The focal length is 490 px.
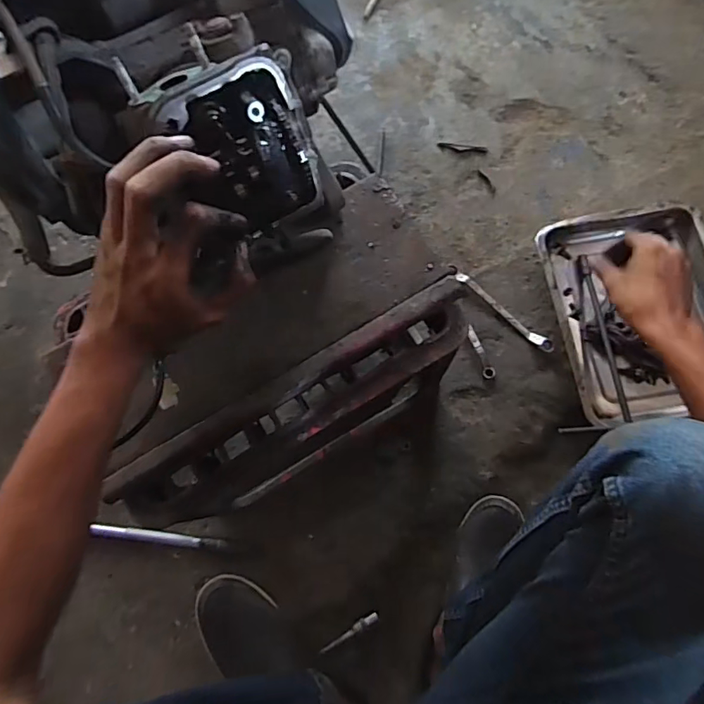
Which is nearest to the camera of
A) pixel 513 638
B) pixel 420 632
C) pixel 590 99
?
pixel 513 638

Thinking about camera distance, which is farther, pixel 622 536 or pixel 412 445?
pixel 412 445

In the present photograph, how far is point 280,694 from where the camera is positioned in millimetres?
554

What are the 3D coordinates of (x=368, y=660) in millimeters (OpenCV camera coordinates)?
(22, 427, 681)

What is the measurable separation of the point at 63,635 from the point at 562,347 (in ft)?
2.838

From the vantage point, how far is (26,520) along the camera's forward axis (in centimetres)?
34.4

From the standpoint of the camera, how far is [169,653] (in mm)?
697

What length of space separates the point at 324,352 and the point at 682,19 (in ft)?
3.371

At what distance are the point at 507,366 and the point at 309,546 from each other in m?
0.414

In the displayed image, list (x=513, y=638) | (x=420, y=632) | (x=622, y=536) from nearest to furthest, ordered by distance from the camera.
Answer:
1. (x=622, y=536)
2. (x=513, y=638)
3. (x=420, y=632)

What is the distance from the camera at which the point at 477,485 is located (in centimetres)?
75.0

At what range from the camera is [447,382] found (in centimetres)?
79.8

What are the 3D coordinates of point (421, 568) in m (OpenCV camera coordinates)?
(0.101, 0.314, 0.716)

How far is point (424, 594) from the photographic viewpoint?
703 mm

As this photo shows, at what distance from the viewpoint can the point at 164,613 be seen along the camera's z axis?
0.716 metres

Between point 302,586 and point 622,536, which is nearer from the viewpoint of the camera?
point 622,536

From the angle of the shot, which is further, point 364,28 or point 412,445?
point 364,28

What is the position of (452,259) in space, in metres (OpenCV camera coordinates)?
(0.177, -0.162, 0.865)

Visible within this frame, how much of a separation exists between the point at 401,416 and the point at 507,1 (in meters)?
0.858

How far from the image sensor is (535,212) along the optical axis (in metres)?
0.870

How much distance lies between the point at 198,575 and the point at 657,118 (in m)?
1.122

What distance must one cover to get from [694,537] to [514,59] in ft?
3.049

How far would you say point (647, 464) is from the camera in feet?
1.129
